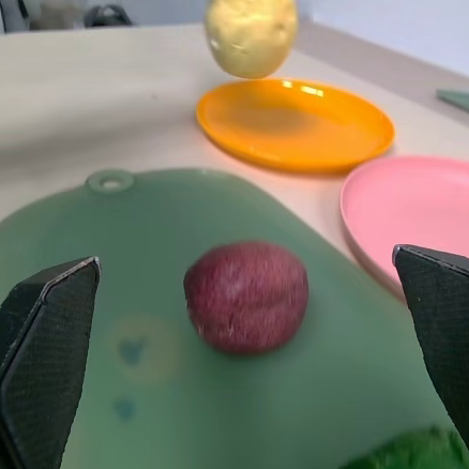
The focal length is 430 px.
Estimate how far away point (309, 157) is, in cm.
39.0
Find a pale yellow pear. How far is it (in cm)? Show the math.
Location: (252, 30)
Edges: (206, 32), (297, 32)
Size in pixels = 297 - 206 = 91 px
Actual size ≈ 7.1 cm
Depth = focal length × actual size / size in pixels = 430 × 7.1 / 91 = 33.5 cm
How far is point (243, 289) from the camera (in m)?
0.191
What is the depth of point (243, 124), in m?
0.441
